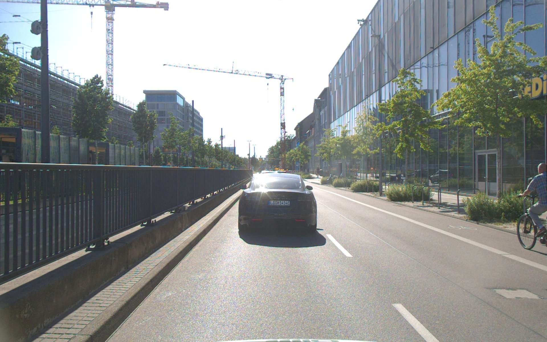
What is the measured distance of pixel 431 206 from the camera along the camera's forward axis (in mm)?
20041

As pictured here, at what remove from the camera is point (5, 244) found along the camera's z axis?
11.9 ft

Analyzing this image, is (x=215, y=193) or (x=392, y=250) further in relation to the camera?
(x=215, y=193)

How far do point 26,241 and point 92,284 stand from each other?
109 centimetres

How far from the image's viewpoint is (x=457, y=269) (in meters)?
7.43

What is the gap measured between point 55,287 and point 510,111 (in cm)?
1432

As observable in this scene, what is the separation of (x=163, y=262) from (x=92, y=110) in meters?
19.1

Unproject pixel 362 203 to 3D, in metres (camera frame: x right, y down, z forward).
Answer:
(4.04, 1.61, 21.91)

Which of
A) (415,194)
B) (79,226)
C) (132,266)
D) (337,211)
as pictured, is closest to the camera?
(79,226)

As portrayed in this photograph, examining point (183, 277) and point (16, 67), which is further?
point (16, 67)

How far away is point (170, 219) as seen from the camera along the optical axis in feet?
30.3

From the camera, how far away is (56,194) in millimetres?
4510

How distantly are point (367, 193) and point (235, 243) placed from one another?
21894mm

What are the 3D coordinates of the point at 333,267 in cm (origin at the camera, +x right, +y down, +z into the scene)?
(90, 153, 744)

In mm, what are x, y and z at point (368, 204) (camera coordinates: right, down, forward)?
(4280, 1626, 21811)

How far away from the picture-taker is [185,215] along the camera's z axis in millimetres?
10584

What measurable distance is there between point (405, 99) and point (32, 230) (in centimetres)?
2390

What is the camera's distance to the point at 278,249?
9.01 metres

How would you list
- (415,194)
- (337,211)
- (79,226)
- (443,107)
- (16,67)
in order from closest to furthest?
(79,226)
(16,67)
(443,107)
(337,211)
(415,194)

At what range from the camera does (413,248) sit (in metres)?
9.47

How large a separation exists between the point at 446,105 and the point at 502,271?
33.0 feet

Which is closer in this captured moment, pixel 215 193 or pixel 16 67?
pixel 16 67

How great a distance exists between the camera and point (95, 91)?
80.4ft
